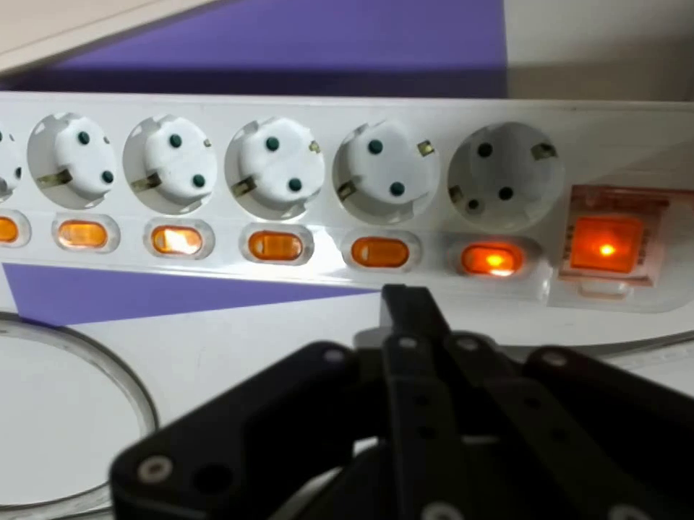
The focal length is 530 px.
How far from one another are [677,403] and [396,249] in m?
0.109

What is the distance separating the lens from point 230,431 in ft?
0.306

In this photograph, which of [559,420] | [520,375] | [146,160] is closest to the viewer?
[559,420]

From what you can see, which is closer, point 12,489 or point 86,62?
point 86,62

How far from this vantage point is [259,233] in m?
0.205

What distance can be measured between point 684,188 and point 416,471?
0.162 meters

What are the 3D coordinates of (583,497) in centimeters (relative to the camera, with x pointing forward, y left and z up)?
(7.5, -3.2, -3.3)

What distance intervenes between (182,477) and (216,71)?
0.187 meters

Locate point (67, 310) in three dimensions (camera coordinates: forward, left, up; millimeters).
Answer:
(270, 147, -27)

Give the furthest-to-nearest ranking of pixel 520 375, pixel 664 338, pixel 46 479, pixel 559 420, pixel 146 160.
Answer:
pixel 46 479 > pixel 664 338 > pixel 146 160 > pixel 520 375 > pixel 559 420

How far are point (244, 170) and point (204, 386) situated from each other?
0.418ft

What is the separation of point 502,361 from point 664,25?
0.166 meters

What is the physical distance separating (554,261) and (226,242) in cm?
12.5

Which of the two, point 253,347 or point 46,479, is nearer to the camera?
point 253,347

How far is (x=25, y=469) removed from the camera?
305 mm

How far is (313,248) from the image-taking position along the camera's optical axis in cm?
20.5

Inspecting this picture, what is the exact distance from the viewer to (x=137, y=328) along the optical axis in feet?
0.885

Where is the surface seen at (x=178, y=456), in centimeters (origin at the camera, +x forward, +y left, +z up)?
(8.7, 2.8, -3.3)

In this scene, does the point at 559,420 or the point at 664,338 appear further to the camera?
the point at 664,338

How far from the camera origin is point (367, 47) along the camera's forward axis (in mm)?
220

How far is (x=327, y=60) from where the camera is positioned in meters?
0.222

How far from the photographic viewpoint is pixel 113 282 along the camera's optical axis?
0.263 meters

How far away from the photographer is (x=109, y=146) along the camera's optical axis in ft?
0.692
